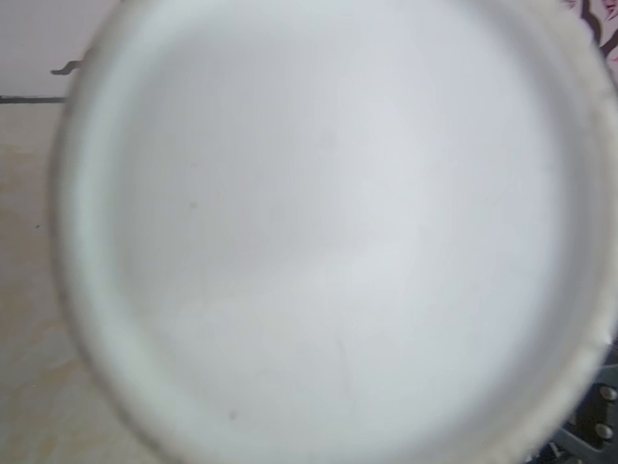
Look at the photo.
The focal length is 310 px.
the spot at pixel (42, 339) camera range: 350mm.
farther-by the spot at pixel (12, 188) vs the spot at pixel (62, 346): 65mm.
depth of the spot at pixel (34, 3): 443mm.
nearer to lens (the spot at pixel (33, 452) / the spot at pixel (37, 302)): The spot at pixel (33, 452).
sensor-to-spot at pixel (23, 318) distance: 353mm.
